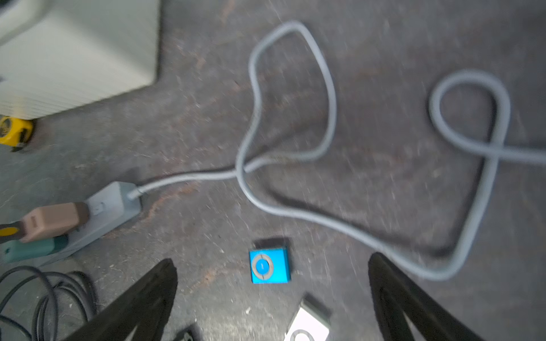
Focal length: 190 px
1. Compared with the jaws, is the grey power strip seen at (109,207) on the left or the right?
left
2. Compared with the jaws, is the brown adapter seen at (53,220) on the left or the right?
left
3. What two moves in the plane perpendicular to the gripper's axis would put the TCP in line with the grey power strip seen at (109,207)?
8.0 inches left, then 2.5 inches down
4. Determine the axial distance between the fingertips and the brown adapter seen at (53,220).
roughly 4.0 inches
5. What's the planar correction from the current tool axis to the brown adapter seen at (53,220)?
9.7 inches left, then 2.4 inches down
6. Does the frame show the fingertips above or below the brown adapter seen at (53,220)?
below
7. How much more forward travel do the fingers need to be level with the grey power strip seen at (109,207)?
roughly 5.1 inches
